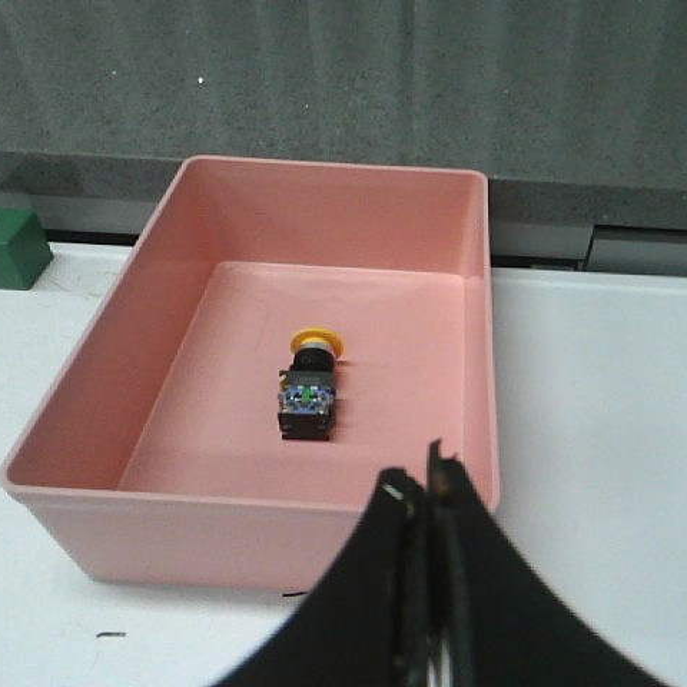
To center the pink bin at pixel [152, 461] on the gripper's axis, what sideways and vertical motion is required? 17 centimetres to the left, 17 centimetres down.
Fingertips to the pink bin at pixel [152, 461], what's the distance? 39 centimetres.
